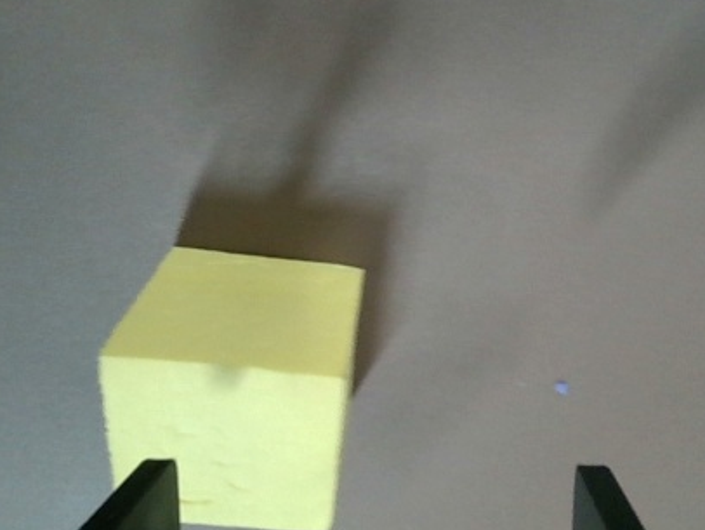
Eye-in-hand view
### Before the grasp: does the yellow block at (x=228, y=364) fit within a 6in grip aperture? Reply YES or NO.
YES.

